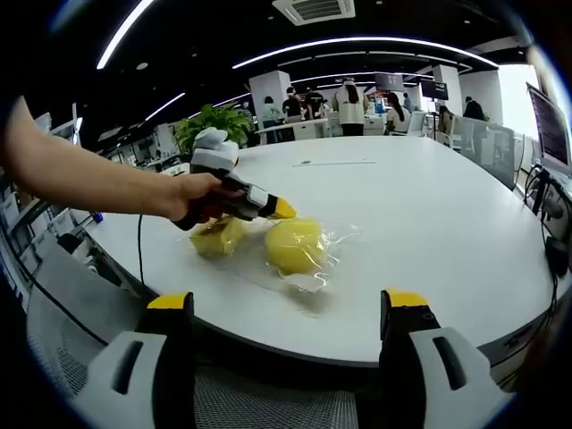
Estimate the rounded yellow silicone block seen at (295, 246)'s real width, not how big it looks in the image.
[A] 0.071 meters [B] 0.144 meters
A

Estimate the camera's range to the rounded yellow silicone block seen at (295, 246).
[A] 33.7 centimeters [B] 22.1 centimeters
B

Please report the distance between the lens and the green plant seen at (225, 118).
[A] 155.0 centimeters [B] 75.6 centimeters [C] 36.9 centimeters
B

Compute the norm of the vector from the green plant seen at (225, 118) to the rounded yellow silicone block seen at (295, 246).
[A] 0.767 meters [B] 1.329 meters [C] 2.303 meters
A

